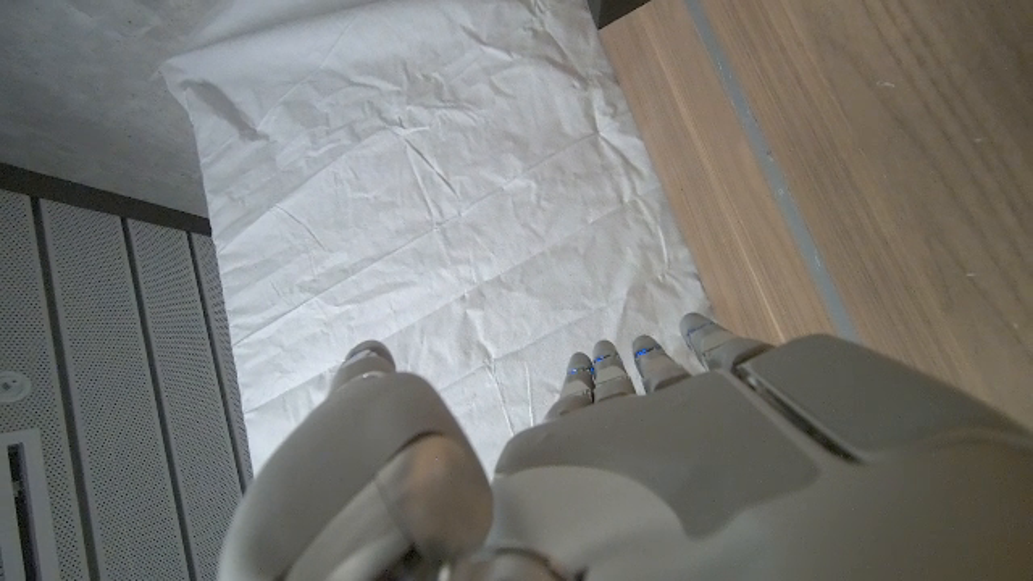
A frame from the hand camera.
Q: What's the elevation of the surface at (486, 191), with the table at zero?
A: 249 mm
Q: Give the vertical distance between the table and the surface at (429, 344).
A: 419 mm
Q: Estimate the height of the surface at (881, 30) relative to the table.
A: 0 mm
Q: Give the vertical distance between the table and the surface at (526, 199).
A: 192 mm
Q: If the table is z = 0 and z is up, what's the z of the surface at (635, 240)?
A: 62 mm
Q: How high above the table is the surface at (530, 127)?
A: 148 mm
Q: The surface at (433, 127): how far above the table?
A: 300 mm
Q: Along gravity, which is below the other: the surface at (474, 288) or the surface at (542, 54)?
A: the surface at (542, 54)
